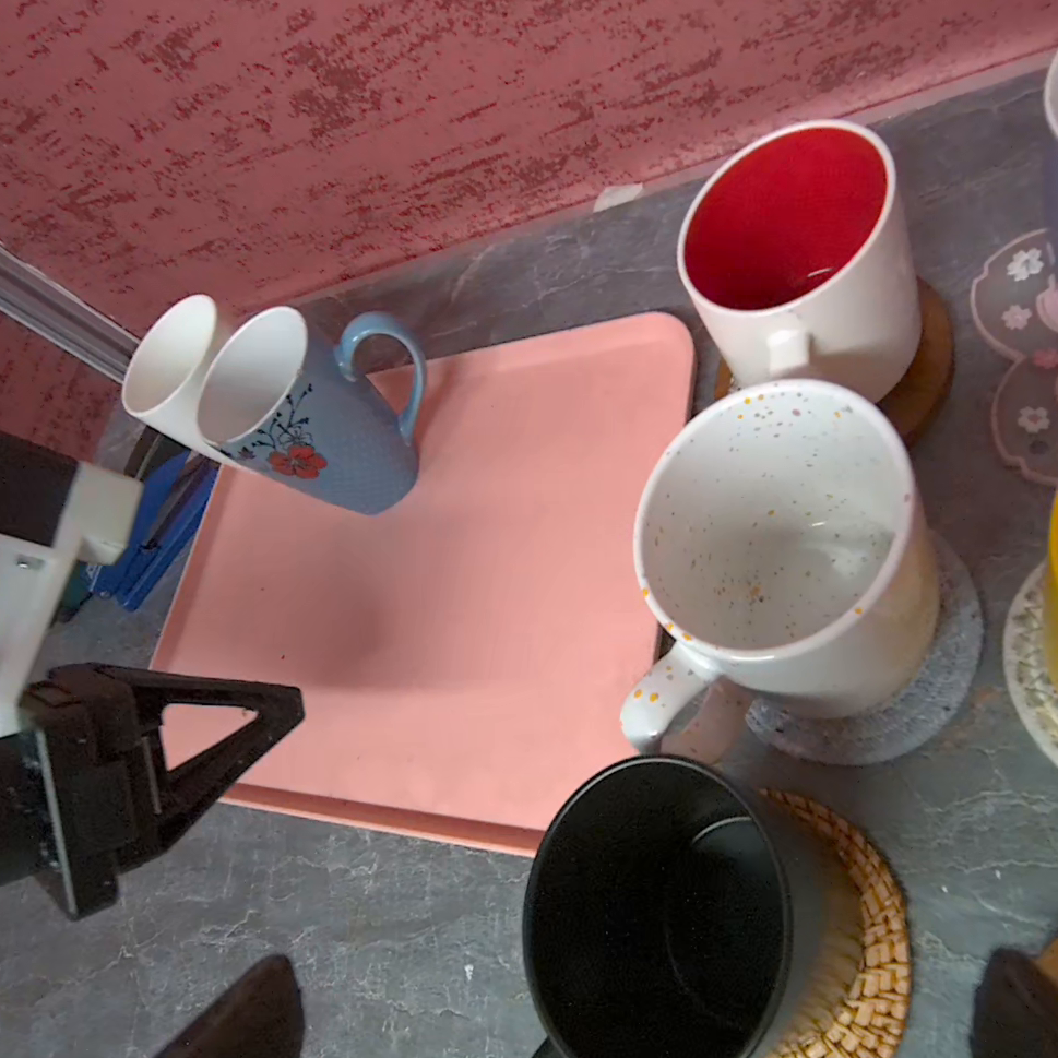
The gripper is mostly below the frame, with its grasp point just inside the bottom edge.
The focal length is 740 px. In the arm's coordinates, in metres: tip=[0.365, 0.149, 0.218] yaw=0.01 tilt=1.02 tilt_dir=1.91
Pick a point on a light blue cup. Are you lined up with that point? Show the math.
Light blue cup: at (300, 420)
Spot straight below the gripper: (892, 989)
Gap right in the picture ≈ -0.233 m
Gap up in the picture ≈ 0.242 m
Picture right, in the arm's axes = (cos(yaw), sin(yaw)) = (cos(0.01), sin(0.01)) = (1.000, 0.010)
Picture up, in the arm's axes = (-sin(yaw), cos(yaw)) = (-0.010, 1.000)
Move = gap right × picture right + gap up × picture up = -0.233 × (1.000, 0.010) + 0.242 × (-0.010, 1.000) = (-0.235, 0.240) m
New position = tip + move = (0.365, 0.149) + (-0.235, 0.240) = (0.130, 0.389) m
Distance to move = √((-0.235)² + 0.240²) = 0.336 m
Lined up (within 0.02 m)? 0.336 ≥ 0.02, so no
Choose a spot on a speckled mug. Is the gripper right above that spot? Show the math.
Speckled mug: at (781, 538)
Spot straight below the gripper: (892, 989)
Gap right in the picture ≈ -0.015 m
Gap up in the picture ≈ 0.159 m
Picture right, in the arm's axes = (cos(yaw), sin(yaw)) = (cos(0.01), sin(0.01)) = (1.000, 0.010)
Picture up, in the arm's axes = (-sin(yaw), cos(yaw)) = (-0.010, 1.000)
Move = gap right × picture right + gap up × picture up = -0.015 × (1.000, 0.010) + 0.159 × (-0.010, 1.000) = (-0.017, 0.159) m
New position = tip + move = (0.365, 0.149) + (-0.017, 0.159) = (0.348, 0.308) m
Distance to move = √((-0.017)² + 0.159²) = 0.160 m
Lined up (within 0.02 m)? 0.160 ≥ 0.02, so no
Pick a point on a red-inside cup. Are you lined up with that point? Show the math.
Red-inside cup: at (787, 211)
Spot straight below the gripper: (892, 989)
Gap right in the picture ≈ 0.016 m, ignoring height (the point only appears left of the landing spot because of the viewpoint)
Gap up in the picture ≈ 0.275 m
Picture right, in the arm's axes = (cos(yaw), sin(yaw)) = (cos(0.01), sin(0.01)) = (1.000, 0.010)
Picture up, in the arm's axes = (-sin(yaw), cos(yaw)) = (-0.010, 1.000)
Move = gap right × picture right + gap up × picture up = 0.016 × (1.000, 0.010) + 0.275 × (-0.010, 1.000) = (0.013, 0.275) m
New position = tip + move = (0.365, 0.149) + (0.013, 0.275) = (0.378, 0.424) m
Distance to move = √(0.013² + 0.275²) = 0.275 m
Lined up (within 0.02 m)? 0.275 ≥ 0.02, so no
